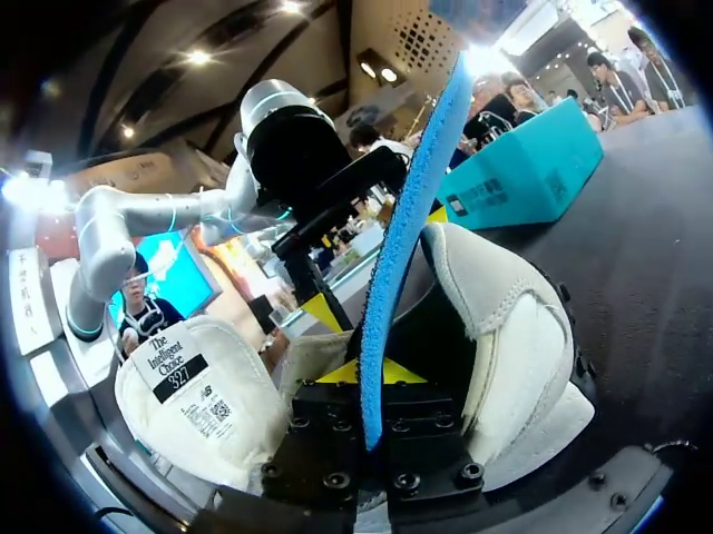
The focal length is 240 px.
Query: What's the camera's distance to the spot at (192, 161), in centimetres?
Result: The spot at (192, 161) sits about 397.3 cm away.
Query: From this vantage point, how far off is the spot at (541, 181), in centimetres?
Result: It's about 24.0 cm away.
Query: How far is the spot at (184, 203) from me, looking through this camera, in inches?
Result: The depth is 16.7 in.
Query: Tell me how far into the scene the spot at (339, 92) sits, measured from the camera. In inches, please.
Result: I'd estimate 208.9 in.
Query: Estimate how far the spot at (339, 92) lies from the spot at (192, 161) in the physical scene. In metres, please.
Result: I get 4.482 m.
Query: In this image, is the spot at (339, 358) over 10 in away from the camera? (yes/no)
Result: no
